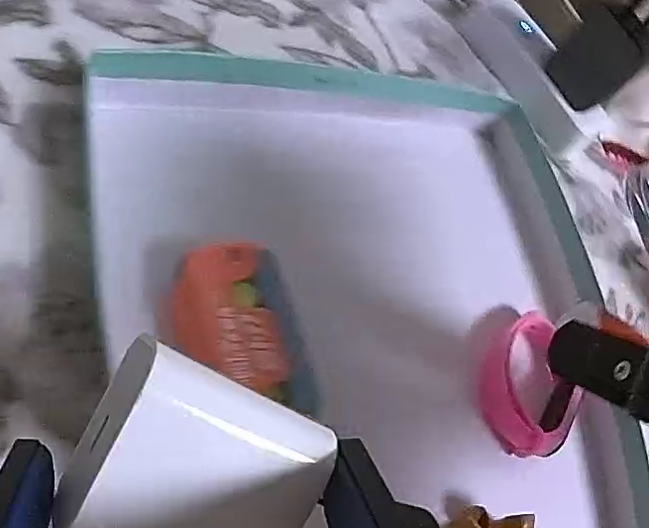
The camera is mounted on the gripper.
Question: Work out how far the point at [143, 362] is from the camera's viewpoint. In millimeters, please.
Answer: 97

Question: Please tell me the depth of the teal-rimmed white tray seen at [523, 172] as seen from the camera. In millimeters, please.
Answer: 321

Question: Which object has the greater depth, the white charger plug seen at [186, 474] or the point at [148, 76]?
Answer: point at [148, 76]

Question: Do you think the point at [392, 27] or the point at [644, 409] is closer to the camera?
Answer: point at [644, 409]

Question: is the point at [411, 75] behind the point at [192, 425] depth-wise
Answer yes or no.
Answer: yes

